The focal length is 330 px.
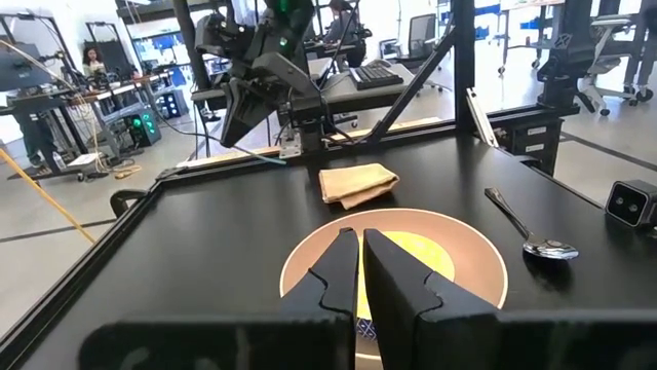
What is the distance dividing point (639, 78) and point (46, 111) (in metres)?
5.935

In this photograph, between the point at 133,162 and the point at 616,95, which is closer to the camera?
the point at 616,95

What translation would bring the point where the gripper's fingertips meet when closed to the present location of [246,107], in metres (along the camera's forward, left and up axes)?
(0.281, 0.109, 0.114)

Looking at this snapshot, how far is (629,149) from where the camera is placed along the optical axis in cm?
215.5

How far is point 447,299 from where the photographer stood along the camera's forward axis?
0.063 m

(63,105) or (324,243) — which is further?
(63,105)

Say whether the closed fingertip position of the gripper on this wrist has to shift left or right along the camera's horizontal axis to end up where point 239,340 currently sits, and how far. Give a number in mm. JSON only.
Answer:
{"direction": "left", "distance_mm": 20}

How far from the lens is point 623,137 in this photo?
2.341m

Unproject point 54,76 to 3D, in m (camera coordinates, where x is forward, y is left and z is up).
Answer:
(3.528, 2.964, 1.196)

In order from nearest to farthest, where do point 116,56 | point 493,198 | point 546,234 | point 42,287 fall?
point 546,234
point 493,198
point 42,287
point 116,56

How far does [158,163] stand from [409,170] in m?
3.857

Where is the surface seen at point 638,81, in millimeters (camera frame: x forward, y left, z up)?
(2951, -2754, 953)

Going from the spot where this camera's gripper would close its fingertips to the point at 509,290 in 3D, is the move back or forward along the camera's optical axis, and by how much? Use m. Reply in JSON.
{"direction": "forward", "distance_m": 0.228}

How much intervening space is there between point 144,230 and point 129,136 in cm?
471.0

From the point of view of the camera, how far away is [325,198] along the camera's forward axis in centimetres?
56.0

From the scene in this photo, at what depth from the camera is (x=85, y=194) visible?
10.925 ft

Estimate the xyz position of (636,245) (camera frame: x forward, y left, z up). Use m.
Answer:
(0.362, -0.337, -0.063)

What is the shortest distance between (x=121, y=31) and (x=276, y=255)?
5.069 metres

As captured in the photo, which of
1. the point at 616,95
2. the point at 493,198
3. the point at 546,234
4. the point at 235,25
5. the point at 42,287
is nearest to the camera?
the point at 235,25

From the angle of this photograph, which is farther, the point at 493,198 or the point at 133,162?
the point at 133,162

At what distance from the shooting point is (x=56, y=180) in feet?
12.868

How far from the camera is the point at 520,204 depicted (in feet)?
1.546

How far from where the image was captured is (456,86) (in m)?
0.740

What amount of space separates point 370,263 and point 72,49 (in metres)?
5.128

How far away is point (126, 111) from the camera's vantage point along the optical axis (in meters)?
4.338

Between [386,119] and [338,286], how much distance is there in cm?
73.4

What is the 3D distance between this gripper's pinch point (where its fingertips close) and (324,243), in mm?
295
